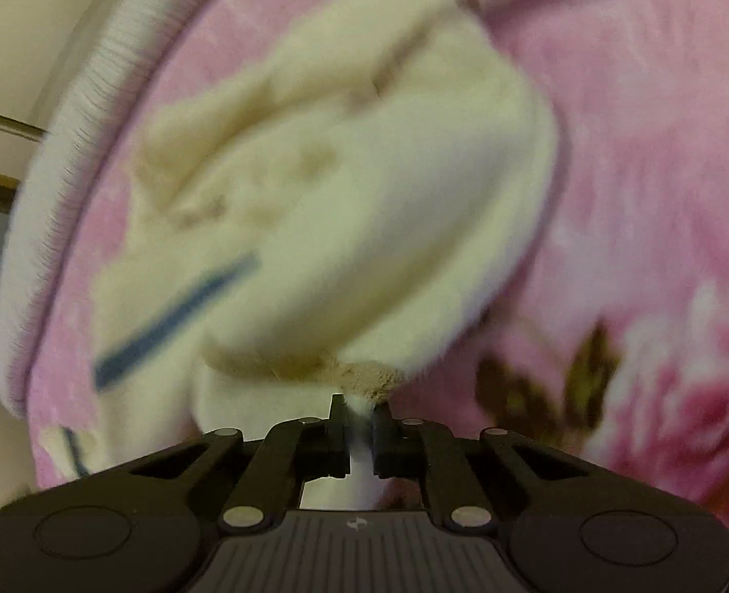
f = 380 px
(1) What's the depth of the point at (103, 135) in this frame (centimetres)?
Solution: 61.2 cm
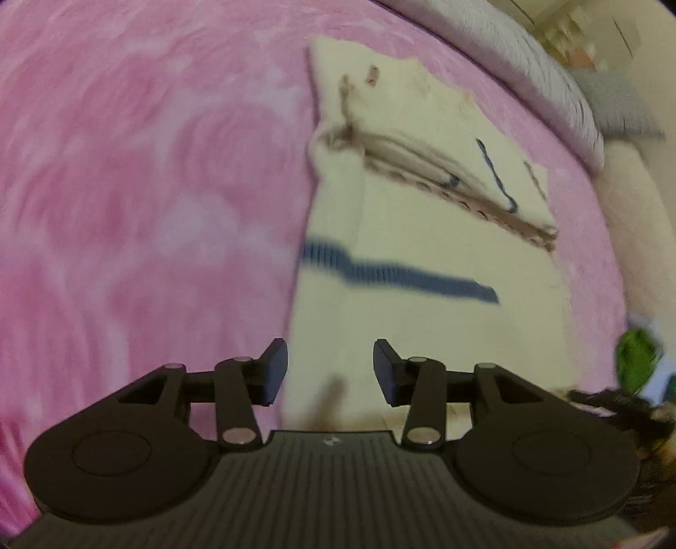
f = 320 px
(2) What's the depth of the point at (224, 426) in this frame (centimetres)?
Solution: 6.5 cm
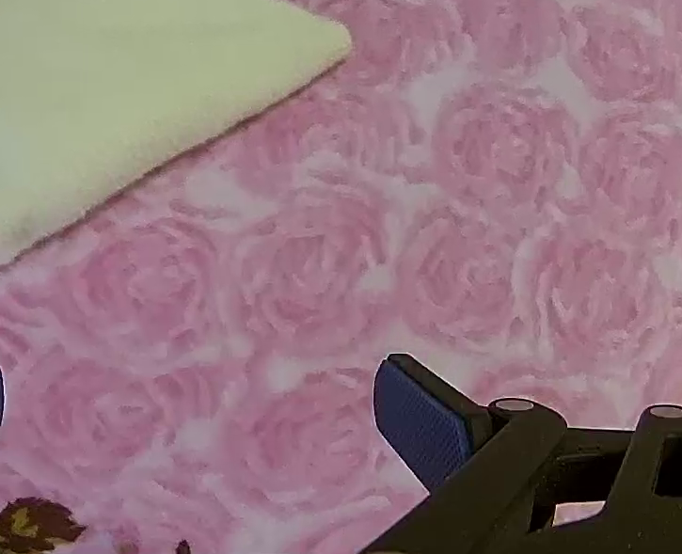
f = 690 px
(3) What's the depth of the point at (601, 172) in this frame (centimetres)?
Solution: 56.5 cm
